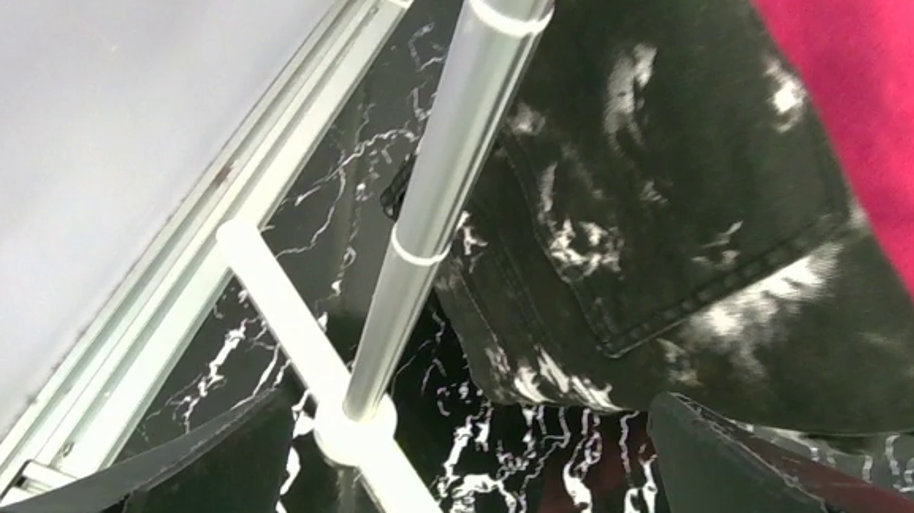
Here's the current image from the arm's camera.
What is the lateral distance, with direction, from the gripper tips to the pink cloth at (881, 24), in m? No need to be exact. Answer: For the pink cloth at (881, 24): 0.18 m to the right.
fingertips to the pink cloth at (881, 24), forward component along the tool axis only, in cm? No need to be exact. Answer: Approx. 20 cm.
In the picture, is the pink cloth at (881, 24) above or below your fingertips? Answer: In the picture, the pink cloth at (881, 24) is above the fingertips.
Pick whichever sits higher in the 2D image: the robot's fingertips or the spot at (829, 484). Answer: The robot's fingertips are higher in the 2D image.
